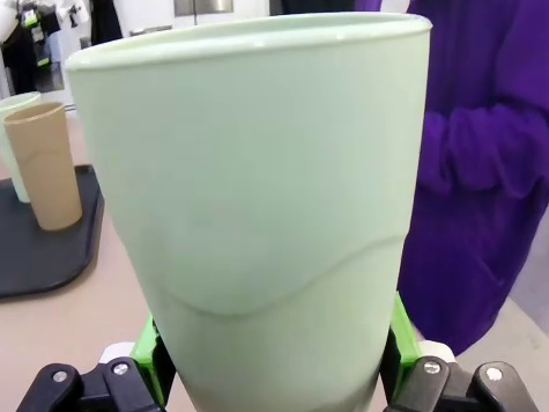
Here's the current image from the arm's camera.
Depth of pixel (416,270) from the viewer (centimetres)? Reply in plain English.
Looking through the camera, pixel (416,270) is about 59.4 centimetres away.
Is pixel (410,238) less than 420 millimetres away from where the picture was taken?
No.
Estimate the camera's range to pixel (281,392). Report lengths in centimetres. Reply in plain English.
The distance between the lens and pixel (281,392) is 9.8 centimetres.
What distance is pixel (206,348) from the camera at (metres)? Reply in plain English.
The estimated depth of pixel (206,348) from the camera is 0.092 metres.
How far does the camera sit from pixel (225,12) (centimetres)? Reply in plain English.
The distance between the lens and pixel (225,12) is 391.4 centimetres.
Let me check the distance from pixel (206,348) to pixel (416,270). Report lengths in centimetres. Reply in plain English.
Pixel (416,270) lies at a distance from pixel (206,348) of about 55.4 centimetres.
